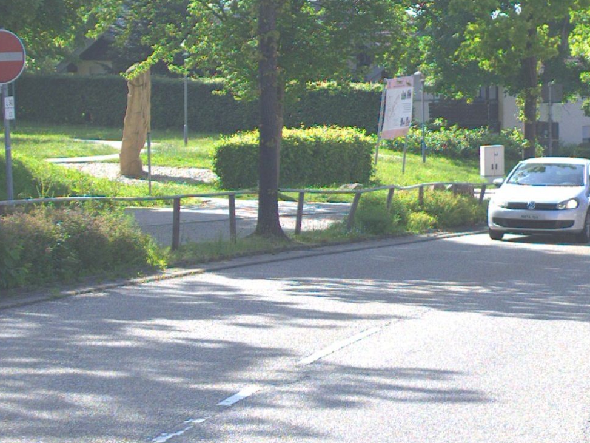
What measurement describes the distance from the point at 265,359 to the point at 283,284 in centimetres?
767

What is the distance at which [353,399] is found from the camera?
510 inches

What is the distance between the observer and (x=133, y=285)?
72.2 feet

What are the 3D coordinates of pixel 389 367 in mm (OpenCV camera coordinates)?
(675, 1034, 14835)

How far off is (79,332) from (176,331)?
798 millimetres

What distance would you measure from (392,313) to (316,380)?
5622 mm

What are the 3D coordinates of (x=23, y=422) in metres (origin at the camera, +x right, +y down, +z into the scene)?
(-1.51, 1.12, 11.71)

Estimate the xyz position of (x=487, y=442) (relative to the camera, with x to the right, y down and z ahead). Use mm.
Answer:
(1037, 1183, 11194)

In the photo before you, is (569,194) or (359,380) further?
(569,194)

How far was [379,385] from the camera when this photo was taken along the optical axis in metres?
13.7

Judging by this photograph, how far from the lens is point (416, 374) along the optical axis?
14.4 meters

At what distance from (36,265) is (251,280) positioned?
11.3 feet

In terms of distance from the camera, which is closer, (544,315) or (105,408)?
(105,408)

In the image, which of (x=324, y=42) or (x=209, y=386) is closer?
(x=209, y=386)

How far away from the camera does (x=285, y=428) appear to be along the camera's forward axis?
11615mm

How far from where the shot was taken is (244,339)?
16.8m

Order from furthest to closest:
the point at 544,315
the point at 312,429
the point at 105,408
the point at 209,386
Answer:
the point at 544,315
the point at 209,386
the point at 105,408
the point at 312,429

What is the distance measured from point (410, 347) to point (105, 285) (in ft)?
20.7

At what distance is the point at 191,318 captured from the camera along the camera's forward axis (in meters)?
18.6

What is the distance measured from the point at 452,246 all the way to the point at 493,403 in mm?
19654

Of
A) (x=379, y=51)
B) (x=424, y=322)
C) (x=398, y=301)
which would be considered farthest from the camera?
(x=379, y=51)

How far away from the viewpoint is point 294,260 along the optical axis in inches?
1084

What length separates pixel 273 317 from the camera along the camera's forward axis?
1880cm
